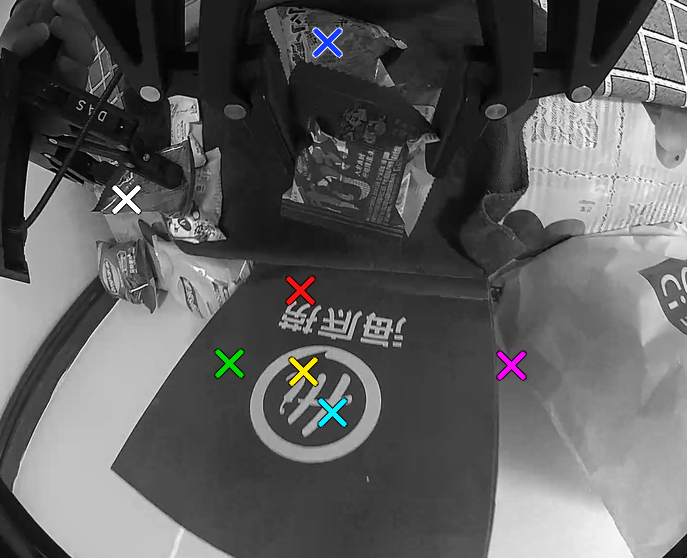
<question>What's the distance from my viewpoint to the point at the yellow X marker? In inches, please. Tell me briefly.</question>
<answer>The camera is 7.7 inches from the point at the yellow X marker.</answer>
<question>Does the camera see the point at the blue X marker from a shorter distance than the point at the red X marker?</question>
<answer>yes</answer>
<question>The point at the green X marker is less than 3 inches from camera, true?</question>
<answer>no</answer>
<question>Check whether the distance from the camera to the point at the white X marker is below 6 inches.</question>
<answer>no</answer>
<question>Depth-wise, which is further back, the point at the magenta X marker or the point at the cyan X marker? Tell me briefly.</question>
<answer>The farther one is the point at the magenta X marker.</answer>
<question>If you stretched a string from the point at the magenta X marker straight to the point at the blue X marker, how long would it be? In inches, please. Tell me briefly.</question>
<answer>That's roughly 11.2 inches.</answer>
